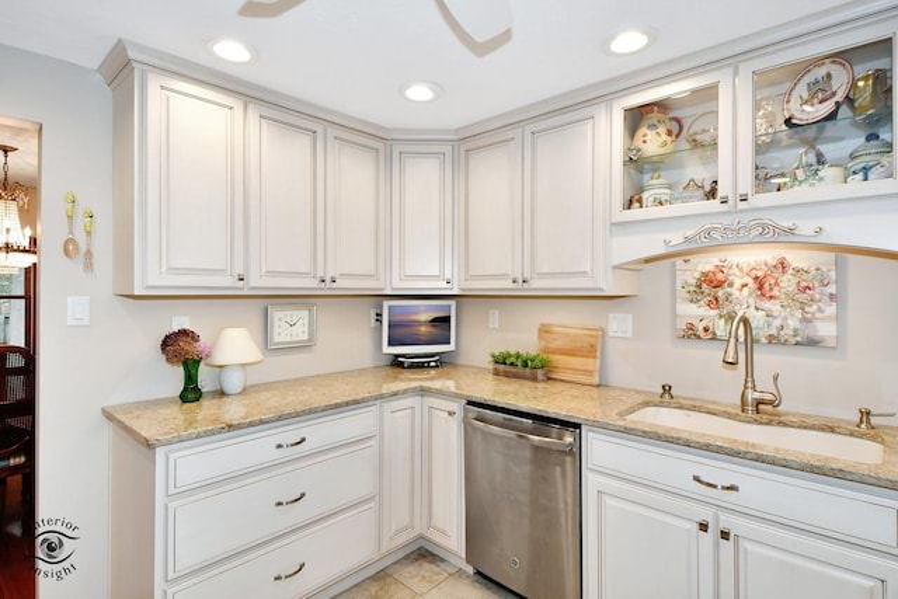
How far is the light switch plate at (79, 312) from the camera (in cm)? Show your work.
Endpoints: (78, 295), (78, 326)
Actual size: about 12.5 cm
Size in the image = 326 - 295 = 31 px
Focal length: about 460 px
Distance from the camera = focal length * actual size / size in the image = 460 * 12.5 / 31 = 185.5 cm
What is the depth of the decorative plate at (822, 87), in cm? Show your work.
Endpoints: (837, 56), (791, 127)
Actual size: about 29.5 cm
Size in the image = sqrt((837 - 791)^2 + (127 - 56)^2) = 85 px
Distance from the camera = focal length * actual size / size in the image = 460 * 29.5 / 85 = 159.6 cm
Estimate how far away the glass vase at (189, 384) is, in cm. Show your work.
Endpoints: (190, 359), (190, 403)
Actual size: about 19.1 cm
Size in the image = 403 - 359 = 44 px
Distance from the camera = focal length * actual size / size in the image = 460 * 19.1 / 44 = 199.7 cm
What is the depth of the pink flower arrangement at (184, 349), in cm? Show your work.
Endpoints: (159, 347), (209, 347)
Actual size: about 21.1 cm
Size in the image = 209 - 159 = 50 px
Distance from the camera = focal length * actual size / size in the image = 460 * 21.1 / 50 = 194.1 cm
